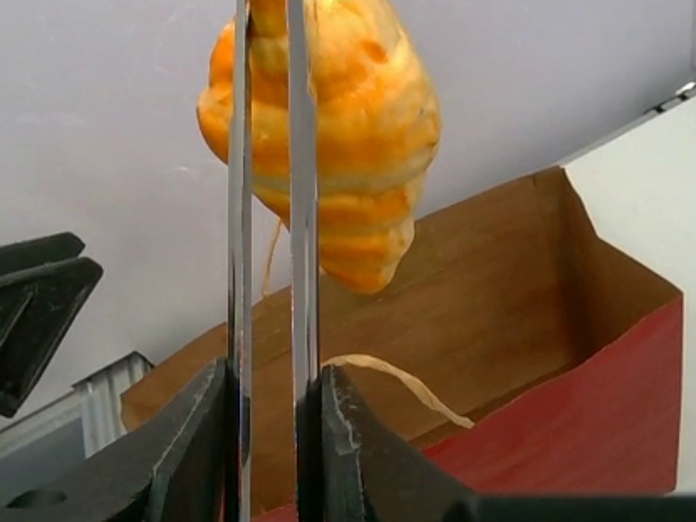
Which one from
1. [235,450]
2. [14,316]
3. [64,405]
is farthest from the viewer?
[64,405]

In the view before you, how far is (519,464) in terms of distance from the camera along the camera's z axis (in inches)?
13.96

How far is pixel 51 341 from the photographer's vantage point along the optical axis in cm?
31.6

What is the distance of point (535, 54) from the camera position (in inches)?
27.73

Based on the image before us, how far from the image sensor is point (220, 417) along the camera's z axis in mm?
123

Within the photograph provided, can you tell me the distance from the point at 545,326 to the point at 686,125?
0.359 m

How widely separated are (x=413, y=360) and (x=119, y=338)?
41.9 centimetres

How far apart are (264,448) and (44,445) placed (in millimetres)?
390

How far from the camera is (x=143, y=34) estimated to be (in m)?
0.550

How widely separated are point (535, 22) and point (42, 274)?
0.551 meters

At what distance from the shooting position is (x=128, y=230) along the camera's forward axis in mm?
668

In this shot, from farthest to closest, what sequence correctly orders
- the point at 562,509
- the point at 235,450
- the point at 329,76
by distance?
the point at 329,76 → the point at 235,450 → the point at 562,509

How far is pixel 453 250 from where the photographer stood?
0.433 metres

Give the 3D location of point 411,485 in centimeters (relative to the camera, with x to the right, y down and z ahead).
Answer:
(0.8, 2.8, 7.9)

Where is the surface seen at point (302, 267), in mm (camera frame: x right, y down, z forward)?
(-10, 2, 144)

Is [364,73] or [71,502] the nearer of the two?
[71,502]

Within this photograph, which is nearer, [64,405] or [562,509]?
[562,509]

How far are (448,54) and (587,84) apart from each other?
189 mm

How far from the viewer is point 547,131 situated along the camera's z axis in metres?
0.780

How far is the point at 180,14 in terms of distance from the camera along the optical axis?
0.550m

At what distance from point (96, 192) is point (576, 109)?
1.746ft

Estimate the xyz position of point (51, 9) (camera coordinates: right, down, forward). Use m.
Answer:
(-0.235, -0.199, 0.516)

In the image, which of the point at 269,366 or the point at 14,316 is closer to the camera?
the point at 14,316
